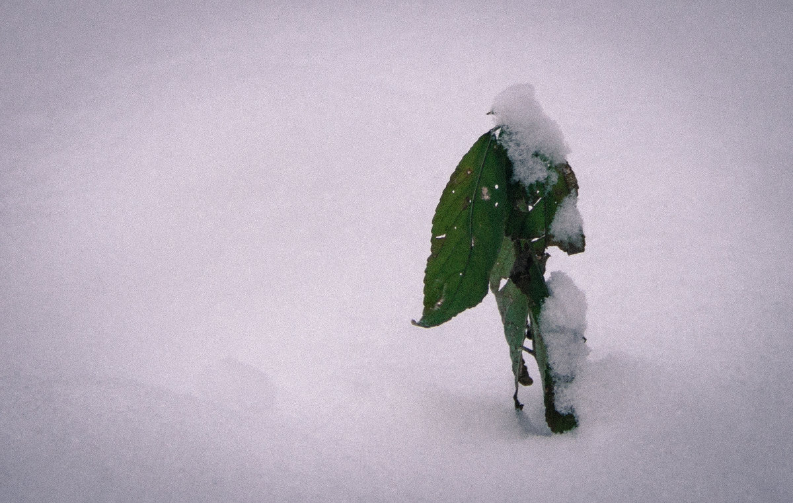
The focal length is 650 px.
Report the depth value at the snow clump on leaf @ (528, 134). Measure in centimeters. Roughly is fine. roughly 26 centimetres
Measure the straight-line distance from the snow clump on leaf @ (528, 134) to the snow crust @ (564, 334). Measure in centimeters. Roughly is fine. roughly 8 centimetres
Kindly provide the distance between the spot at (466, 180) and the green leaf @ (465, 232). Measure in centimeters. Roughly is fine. roughly 2 centimetres
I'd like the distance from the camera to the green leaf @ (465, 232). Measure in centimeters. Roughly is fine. roughly 26 centimetres
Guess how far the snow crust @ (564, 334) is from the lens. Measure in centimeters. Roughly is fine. roughly 27 centimetres
